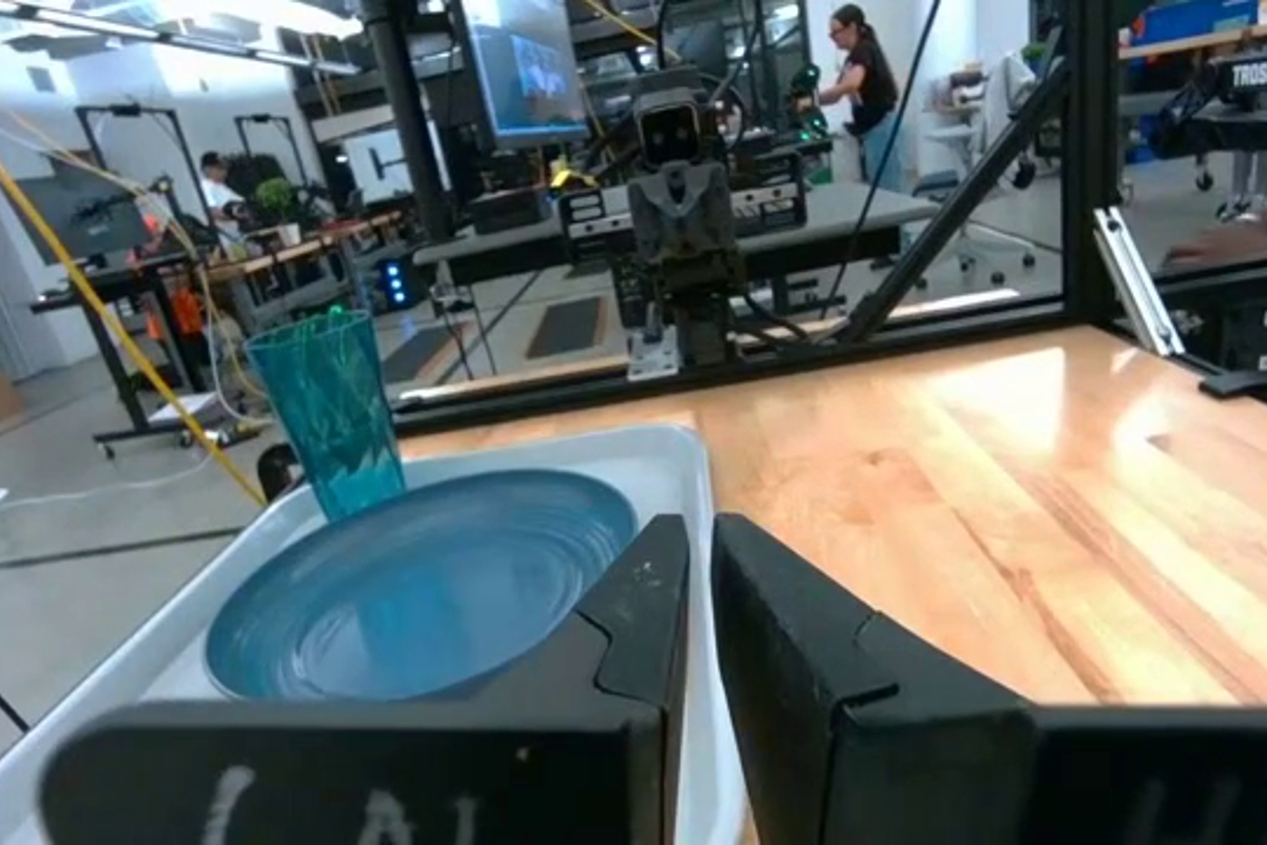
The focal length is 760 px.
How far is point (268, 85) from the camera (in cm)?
506.2
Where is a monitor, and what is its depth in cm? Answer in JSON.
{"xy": [536, 109], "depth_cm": 116.5}
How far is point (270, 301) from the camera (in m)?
4.521
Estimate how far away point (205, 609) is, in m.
0.483
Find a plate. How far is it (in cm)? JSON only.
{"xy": [425, 587], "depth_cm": 48.3}
